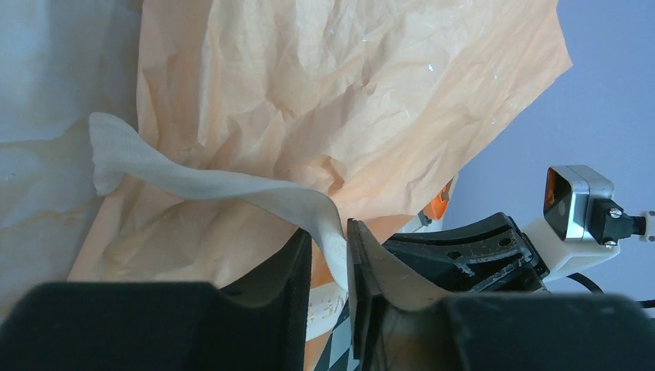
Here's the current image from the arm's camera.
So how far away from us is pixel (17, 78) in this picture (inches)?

Approximately 4.3 in.

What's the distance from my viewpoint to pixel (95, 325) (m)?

Approximately 0.032 m.

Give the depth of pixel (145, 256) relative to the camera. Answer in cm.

Approximately 14.0 cm.

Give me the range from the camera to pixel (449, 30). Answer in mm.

Approximately 134 mm.

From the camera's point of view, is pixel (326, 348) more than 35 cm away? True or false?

False.

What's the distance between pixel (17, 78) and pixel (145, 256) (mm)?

Approximately 77 mm.

